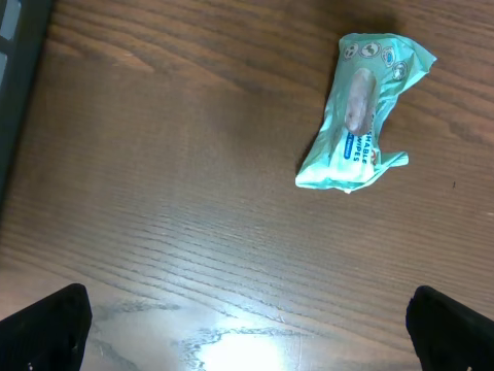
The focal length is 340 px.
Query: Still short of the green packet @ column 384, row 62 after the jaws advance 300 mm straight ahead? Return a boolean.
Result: false
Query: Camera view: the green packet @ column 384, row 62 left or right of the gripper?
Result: right
